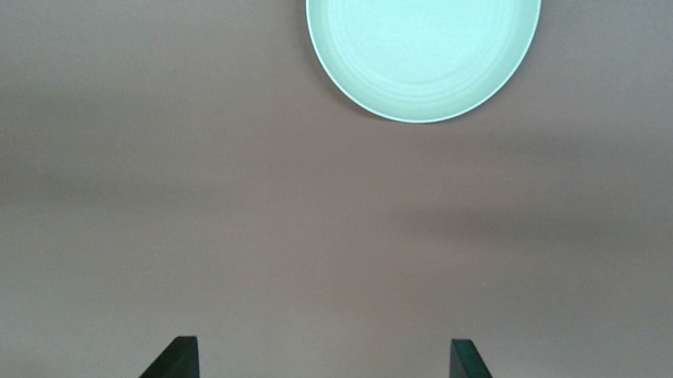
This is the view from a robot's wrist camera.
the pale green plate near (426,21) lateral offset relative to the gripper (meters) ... right: 0.084
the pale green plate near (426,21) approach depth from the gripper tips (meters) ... 0.295
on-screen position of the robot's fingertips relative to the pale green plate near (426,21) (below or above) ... below
